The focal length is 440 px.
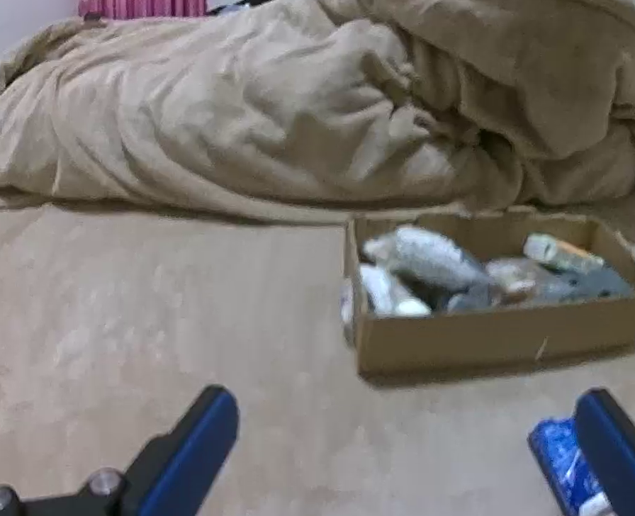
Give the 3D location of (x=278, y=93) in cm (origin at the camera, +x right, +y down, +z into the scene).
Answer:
(-4.7, -17.6, 44.5)

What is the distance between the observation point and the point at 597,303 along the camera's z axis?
0.27m

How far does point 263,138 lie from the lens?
1.501 feet

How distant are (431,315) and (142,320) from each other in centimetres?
24.6

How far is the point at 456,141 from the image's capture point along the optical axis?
1.643ft

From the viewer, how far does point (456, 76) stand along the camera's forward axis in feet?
1.48

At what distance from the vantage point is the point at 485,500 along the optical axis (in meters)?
0.22

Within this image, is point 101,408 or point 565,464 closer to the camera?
point 565,464

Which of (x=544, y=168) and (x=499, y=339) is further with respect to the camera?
(x=544, y=168)

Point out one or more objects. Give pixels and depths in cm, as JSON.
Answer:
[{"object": "cardboard box", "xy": [499, 337], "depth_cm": 28.6}, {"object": "heaped tan duvet", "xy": [336, 86], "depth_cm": 43.1}, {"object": "blue packet", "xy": [566, 466], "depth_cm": 21.5}]

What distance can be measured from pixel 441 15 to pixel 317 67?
0.475ft

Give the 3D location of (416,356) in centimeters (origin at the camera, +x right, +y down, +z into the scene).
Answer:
(6.8, 7.0, 29.5)

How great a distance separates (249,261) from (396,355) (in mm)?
192

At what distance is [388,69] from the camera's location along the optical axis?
45.1cm

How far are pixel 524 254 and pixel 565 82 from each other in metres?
0.19

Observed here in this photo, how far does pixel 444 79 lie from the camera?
463 mm

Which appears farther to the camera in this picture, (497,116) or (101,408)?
(497,116)

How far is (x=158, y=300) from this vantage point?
0.38 metres
